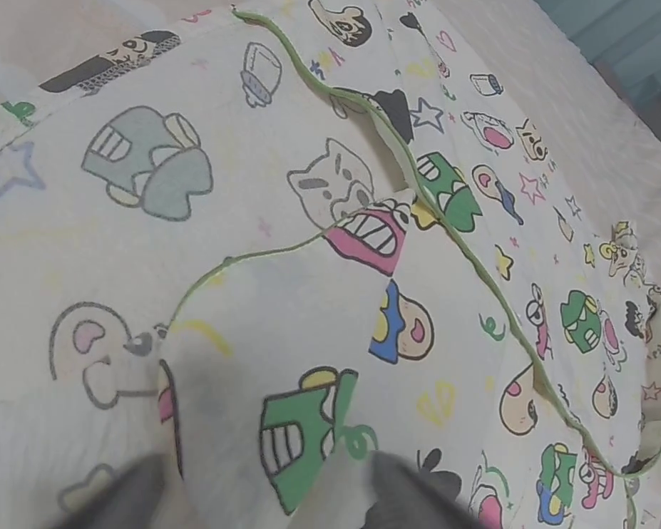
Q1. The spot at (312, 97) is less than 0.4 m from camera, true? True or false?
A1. True.

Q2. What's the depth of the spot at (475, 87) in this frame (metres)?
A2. ~0.292 m.

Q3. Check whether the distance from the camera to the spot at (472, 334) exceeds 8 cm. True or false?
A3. True.

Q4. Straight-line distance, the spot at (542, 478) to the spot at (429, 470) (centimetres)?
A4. ~10.5 cm.

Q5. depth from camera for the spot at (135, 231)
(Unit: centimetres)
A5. ~10.7 cm.

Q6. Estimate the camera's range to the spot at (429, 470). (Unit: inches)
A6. ~5.6 in.

